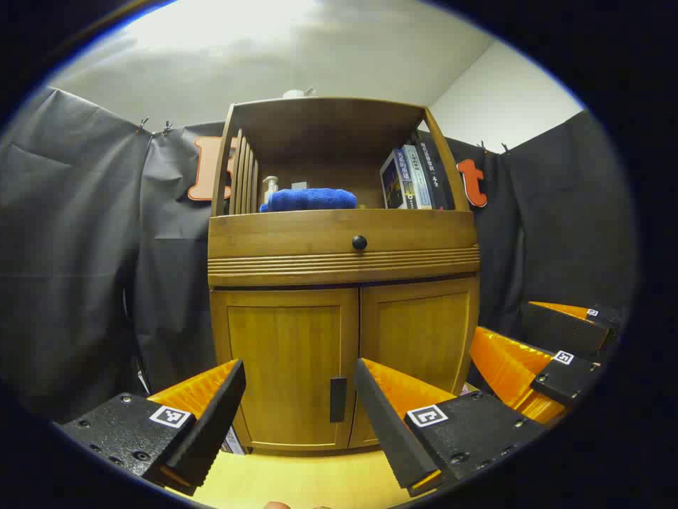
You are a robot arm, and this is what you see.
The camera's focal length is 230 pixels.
Give me the depth of the blue towel at 308,199. I need it in mm. Number only. 417
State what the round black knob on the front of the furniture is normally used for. It is used for pulling the drawer open.
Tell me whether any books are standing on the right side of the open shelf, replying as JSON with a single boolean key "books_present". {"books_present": true}
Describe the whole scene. A wooden cabinet with an open shelf, a drawer and two doors stands in front of black hanging cloth. The shelf holds a rolled-up blue cloth and some upright items, and large letter shapes hang on either side. Black and orange gripper fingers with printed square markers reach in from the bottom and right of the view.
Along the viewing direction, how far away is the spot at 178,279 (mm)? Number only. 588
